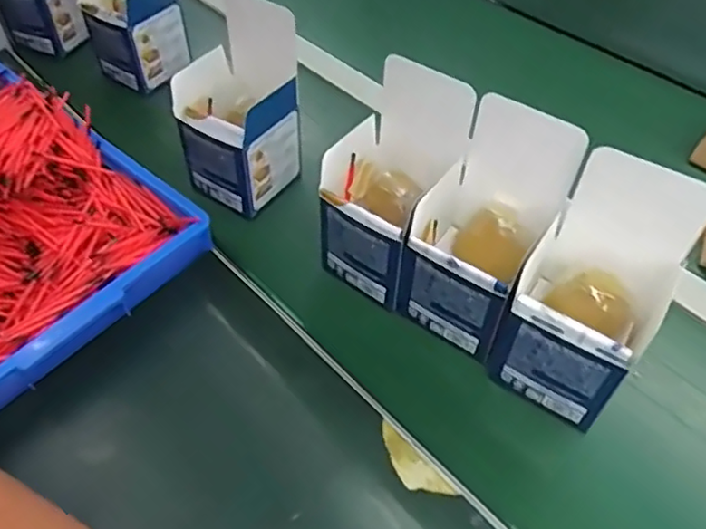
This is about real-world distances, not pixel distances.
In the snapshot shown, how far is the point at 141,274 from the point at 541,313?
0.992 feet

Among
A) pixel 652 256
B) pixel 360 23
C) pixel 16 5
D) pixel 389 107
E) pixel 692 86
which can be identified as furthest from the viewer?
pixel 360 23

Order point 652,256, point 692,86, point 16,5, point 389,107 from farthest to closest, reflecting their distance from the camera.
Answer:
point 692,86 → point 16,5 → point 389,107 → point 652,256

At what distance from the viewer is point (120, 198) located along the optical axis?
1.814ft

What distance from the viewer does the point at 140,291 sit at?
502 mm

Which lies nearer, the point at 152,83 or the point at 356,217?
the point at 356,217

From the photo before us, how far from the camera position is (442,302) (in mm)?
493

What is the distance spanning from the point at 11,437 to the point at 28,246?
15.6 cm

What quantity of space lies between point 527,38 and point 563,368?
901 millimetres

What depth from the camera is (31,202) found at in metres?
0.528

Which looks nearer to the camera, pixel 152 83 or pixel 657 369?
pixel 657 369

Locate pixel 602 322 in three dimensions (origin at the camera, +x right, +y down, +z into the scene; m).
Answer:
(0.174, 0.040, 0.446)

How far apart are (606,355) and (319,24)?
3.513 ft

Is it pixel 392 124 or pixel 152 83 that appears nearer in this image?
pixel 392 124

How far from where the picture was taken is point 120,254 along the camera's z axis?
0.524m

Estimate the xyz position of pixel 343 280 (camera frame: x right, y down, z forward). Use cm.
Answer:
(-0.9, 1.3, 54.7)

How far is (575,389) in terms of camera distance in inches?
17.75

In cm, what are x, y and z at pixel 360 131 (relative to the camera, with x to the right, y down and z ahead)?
(0.6, -11.0, 50.6)

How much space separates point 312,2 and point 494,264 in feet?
3.225

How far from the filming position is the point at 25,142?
531mm

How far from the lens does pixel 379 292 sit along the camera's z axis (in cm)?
52.7

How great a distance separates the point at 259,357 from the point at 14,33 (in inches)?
21.90

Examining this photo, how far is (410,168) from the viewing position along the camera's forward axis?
1.798 feet
